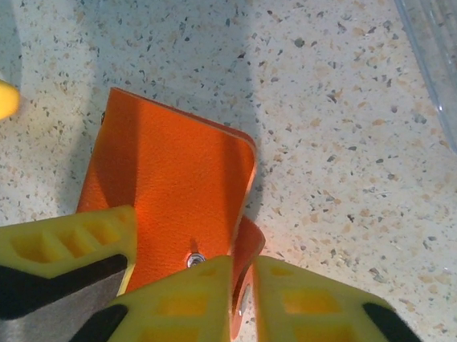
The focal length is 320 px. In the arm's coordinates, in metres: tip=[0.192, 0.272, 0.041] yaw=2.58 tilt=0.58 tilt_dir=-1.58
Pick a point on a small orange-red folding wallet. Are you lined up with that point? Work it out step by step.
Small orange-red folding wallet: pixel (166, 161)
Spot straight below the gripper: (253, 261)
Error right in the image: about -0.035 m
Error up in the image: about 0.033 m
Image right, in the arm's axes = (cos(yaw), sin(yaw)) = (cos(2.58), sin(2.58)) = (-0.846, 0.533)
Image up, in the arm's axes = (-sin(yaw), cos(yaw)) = (-0.533, -0.846)
Move = error right * image right + error up * image up = -0.035 * (-0.846, 0.533) + 0.033 * (-0.533, -0.846) = (0.012, -0.047) m
Target = tip + move = (0.192, 0.272) + (0.012, -0.047) = (0.204, 0.225) m
Length of the move = sqrt(0.012^2 + (-0.047)^2) = 0.049 m
Lined up (within 0.02 m)? 0.049 >= 0.02, so no
